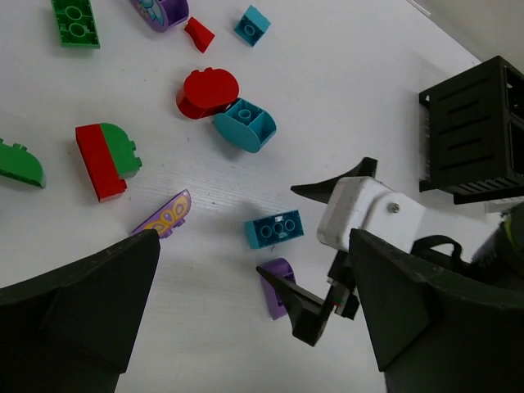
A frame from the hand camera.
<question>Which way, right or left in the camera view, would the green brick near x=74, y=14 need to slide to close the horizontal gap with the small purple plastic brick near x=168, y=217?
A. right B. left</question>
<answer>A.</answer>
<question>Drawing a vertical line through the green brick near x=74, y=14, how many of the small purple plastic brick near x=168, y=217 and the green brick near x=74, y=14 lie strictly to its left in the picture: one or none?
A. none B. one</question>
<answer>A.</answer>
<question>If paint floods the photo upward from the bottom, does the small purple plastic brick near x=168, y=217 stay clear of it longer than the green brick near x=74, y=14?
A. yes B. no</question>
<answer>B.</answer>
